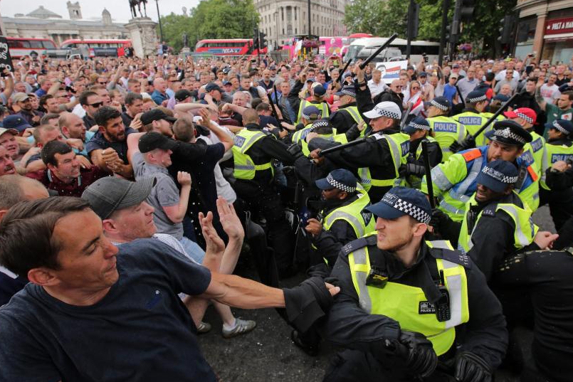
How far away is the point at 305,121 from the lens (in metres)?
6.00

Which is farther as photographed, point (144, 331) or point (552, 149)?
point (552, 149)

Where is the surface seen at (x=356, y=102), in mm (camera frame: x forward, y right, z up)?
(6927, 1434, 1835)

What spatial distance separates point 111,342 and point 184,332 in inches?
12.1

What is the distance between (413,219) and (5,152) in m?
3.38

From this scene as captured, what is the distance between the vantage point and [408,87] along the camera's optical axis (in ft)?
29.0

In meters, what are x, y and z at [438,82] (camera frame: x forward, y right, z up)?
(9.70, 4.39, 3.13)

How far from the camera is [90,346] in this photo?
1.30 metres

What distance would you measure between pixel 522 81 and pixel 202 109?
10753 mm

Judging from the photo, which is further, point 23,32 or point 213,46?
point 23,32

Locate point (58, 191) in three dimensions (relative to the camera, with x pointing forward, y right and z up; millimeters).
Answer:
(3152, -2116, 4)

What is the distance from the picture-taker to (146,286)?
1492mm

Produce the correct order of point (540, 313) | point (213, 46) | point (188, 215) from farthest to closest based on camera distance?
point (213, 46) → point (188, 215) → point (540, 313)

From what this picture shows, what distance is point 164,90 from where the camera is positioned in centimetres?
842

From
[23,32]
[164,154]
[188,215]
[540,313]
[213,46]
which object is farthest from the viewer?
[23,32]

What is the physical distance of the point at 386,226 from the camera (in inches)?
81.7

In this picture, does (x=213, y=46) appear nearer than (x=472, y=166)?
No

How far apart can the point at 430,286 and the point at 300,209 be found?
9.53 ft

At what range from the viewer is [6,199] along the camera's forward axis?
2.11m

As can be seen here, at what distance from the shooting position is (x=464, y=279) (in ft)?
6.33

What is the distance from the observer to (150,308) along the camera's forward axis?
145 centimetres

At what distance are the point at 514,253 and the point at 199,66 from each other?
1988cm

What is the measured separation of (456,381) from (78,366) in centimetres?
183
